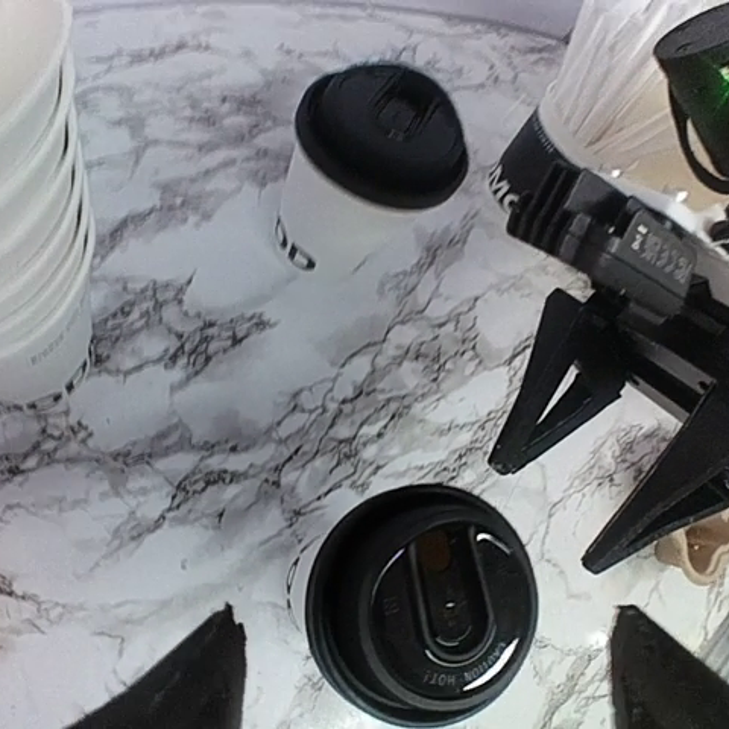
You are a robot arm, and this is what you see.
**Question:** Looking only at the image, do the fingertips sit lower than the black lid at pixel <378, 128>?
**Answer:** Yes.

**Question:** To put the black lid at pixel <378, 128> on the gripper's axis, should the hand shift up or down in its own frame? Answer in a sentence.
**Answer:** To aim directly at the black lid at pixel <378, 128>, the end effector must shift, in its own frame, up.

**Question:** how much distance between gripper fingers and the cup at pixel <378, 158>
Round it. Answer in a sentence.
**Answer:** The gap is 19 centimetres.

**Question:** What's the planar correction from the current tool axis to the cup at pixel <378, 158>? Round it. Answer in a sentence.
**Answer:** Aligning the claw with the cup at pixel <378, 158> in the gripper's own frame takes 2 centimetres left and 9 centimetres up.

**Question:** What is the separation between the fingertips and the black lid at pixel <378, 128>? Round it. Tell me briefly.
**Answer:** About 20 centimetres from the black lid at pixel <378, 128>.

